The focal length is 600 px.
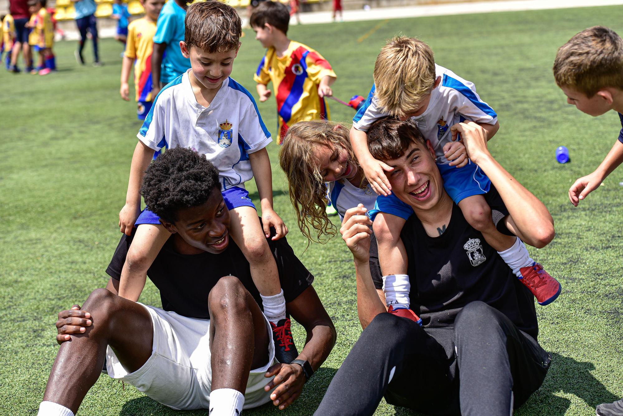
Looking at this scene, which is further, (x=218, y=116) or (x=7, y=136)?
(x=7, y=136)

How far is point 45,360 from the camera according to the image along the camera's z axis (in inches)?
127

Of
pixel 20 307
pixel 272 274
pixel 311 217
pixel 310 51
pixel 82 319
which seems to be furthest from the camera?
pixel 310 51

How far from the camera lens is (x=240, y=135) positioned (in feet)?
10.2

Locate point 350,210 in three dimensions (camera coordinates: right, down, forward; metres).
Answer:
(0.16, 0.01, 2.39)

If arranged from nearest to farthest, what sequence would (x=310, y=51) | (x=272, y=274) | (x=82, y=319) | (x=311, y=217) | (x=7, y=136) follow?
(x=82, y=319) < (x=272, y=274) < (x=311, y=217) < (x=310, y=51) < (x=7, y=136)

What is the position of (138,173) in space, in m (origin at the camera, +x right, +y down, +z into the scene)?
(-0.87, -0.17, 3.04)

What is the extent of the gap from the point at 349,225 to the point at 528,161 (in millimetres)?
4108

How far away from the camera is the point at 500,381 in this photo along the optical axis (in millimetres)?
1941

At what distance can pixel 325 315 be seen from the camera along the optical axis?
9.12 ft

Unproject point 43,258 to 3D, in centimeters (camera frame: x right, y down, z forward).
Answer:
(-209, 40, 468)

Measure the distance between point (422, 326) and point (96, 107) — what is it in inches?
385

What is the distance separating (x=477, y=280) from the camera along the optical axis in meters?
2.49

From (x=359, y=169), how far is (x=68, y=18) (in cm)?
3048

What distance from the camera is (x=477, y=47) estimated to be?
42.8ft

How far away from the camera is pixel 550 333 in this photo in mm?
3055

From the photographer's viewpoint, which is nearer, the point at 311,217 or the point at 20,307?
the point at 311,217

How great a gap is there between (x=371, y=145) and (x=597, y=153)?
4.09 m

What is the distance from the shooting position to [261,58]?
14617mm

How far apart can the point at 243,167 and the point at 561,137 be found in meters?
4.62

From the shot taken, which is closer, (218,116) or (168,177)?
(168,177)

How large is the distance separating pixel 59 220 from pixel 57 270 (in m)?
1.27

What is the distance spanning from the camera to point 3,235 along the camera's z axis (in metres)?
5.31
